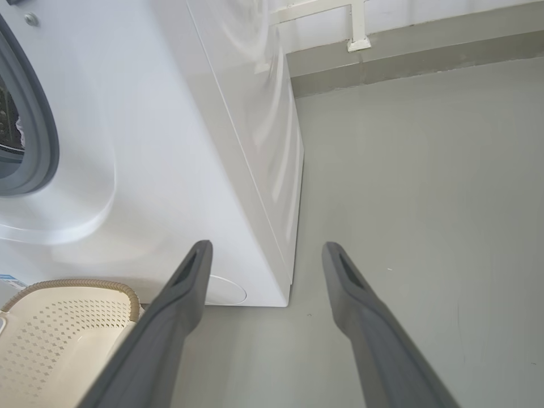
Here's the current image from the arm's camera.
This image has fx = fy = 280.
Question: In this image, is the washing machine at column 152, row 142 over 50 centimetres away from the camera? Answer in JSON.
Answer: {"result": false}

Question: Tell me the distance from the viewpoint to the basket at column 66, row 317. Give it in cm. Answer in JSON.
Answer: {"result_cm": 47.5}

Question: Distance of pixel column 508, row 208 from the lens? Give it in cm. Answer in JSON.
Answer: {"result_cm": 45.2}

